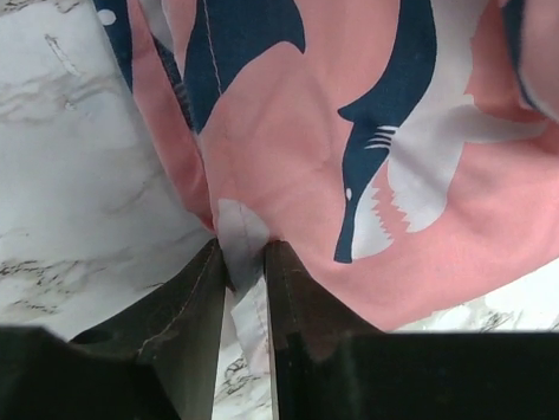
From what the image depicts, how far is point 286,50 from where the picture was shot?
0.126m

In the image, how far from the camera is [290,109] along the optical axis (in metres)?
0.135

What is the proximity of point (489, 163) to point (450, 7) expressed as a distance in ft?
0.189

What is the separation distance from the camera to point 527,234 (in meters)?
0.181

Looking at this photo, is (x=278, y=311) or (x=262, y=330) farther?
(x=262, y=330)

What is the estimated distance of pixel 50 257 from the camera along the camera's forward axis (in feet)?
0.421

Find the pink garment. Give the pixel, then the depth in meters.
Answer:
(420, 82), 0.160 meters

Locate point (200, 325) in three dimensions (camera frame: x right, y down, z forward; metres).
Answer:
(-0.014, 0.020, 0.081)

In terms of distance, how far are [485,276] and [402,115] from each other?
2.89 inches

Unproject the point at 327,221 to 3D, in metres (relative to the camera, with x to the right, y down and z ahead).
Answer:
(0.016, 0.004, 0.155)

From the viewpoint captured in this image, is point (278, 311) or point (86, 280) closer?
point (278, 311)

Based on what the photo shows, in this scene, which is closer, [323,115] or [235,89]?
[235,89]

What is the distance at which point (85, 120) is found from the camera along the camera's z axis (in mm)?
117

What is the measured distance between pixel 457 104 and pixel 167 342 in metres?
0.141

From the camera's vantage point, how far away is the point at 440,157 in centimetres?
16.9

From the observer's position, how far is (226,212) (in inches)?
5.39

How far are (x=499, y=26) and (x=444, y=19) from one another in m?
0.022

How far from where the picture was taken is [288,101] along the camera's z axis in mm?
133
